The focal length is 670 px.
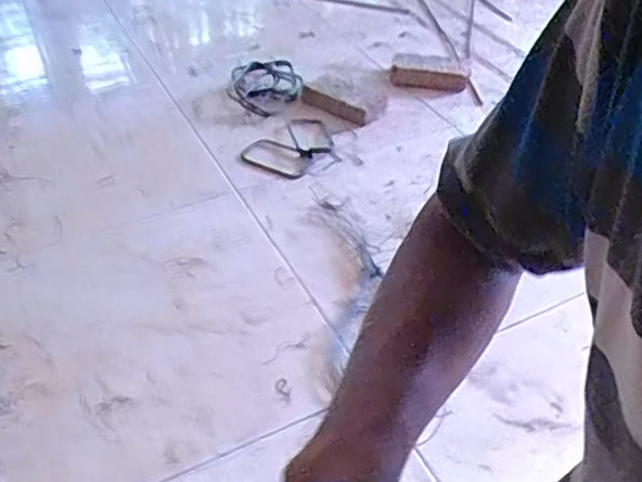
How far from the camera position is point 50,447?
82.9 centimetres

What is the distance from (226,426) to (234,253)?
327mm

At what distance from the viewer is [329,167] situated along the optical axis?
1287mm

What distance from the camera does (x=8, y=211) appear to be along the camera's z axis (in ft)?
3.640

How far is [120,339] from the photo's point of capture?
38.34 inches

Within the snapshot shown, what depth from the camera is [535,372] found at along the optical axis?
0.950 metres

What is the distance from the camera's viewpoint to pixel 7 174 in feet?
3.761

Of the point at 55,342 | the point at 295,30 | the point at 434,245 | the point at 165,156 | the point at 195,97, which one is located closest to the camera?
the point at 434,245

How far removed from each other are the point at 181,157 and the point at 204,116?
7.05 inches

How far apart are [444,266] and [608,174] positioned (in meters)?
0.153

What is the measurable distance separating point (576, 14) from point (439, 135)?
1084mm

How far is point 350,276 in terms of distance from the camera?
1.073 metres

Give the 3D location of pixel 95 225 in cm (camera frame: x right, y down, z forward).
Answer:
(-37.0, -2.6, 110.6)

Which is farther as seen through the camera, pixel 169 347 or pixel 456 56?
pixel 456 56

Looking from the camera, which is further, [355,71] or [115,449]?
[355,71]

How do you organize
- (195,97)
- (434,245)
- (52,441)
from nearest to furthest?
(434,245) → (52,441) → (195,97)

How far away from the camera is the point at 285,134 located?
136.5cm

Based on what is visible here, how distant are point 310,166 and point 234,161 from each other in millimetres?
146

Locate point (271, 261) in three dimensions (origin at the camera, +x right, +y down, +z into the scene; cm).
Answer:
(-8.1, 3.3, 109.8)

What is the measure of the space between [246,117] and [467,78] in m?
0.504

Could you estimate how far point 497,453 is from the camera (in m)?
0.860

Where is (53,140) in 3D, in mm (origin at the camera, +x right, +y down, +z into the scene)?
(-478, -179, 1203)

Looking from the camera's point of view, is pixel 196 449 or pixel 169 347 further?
pixel 169 347
